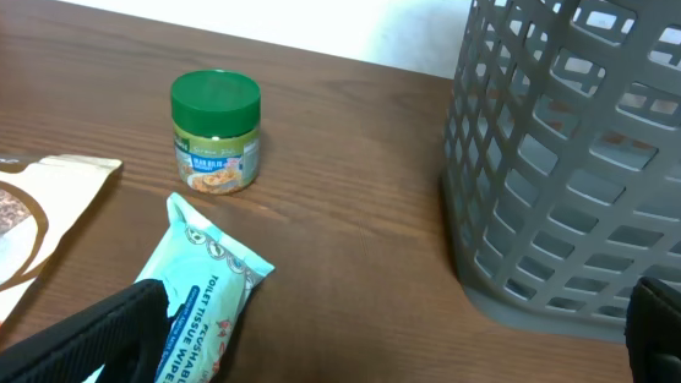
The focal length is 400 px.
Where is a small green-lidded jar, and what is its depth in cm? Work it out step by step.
Position in the image: (216, 96)
Opposite edges: (215, 70), (215, 193)
Span in pixels = 193 - 70 = 123 px
Actual span ≈ 10.0 cm
Depth = focal length * actual span / span in pixels = 400 * 10.0 / 123 = 32.5 cm
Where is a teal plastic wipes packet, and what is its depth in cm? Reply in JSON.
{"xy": [210, 271], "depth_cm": 22.4}
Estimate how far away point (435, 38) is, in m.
0.58
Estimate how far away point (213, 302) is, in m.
0.21
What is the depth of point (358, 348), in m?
0.25
